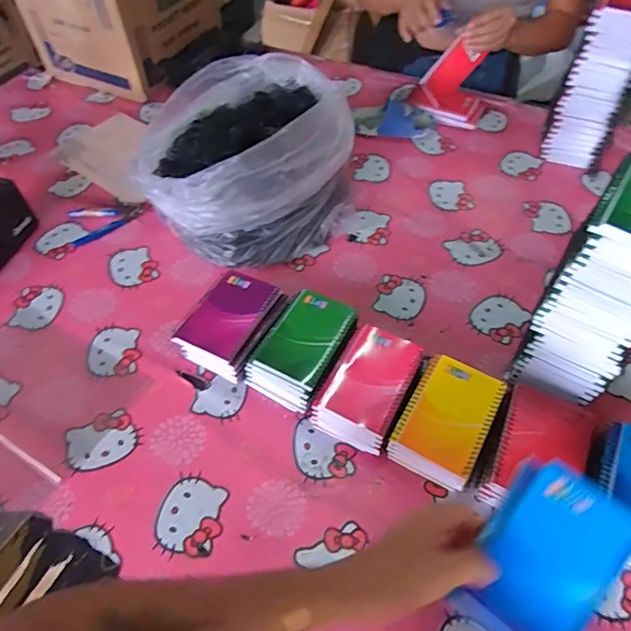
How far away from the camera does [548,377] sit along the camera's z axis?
60.5 cm

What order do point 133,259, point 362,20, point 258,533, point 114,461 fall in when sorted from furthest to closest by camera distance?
point 362,20, point 133,259, point 114,461, point 258,533

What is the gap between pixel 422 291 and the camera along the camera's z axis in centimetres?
75.1

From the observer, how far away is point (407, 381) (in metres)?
0.607

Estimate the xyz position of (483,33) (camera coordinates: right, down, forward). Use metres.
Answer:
(0.316, -0.529, 0.939)

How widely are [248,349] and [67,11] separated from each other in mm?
927

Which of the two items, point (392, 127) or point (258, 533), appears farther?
point (392, 127)

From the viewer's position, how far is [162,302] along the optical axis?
75.8cm

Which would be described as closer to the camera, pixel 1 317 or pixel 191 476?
pixel 191 476

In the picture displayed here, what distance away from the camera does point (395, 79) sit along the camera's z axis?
1182 mm

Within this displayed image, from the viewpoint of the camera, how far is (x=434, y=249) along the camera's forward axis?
0.807 metres

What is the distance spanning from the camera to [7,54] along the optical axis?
2.260 meters

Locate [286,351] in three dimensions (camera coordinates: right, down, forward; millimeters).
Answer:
(-36, 45, 623)

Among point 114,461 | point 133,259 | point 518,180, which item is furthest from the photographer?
point 518,180

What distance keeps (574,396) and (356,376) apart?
0.261m

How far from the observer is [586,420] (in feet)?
1.888

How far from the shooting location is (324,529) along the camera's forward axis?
547 millimetres

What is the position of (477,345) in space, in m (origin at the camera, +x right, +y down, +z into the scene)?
(0.224, 0.041, 0.692)

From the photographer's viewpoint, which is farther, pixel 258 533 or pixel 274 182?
pixel 274 182

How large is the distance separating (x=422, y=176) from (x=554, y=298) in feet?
1.605

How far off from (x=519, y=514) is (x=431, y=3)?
926 mm

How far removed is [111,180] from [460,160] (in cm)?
65.7

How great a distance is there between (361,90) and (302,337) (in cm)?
76.8
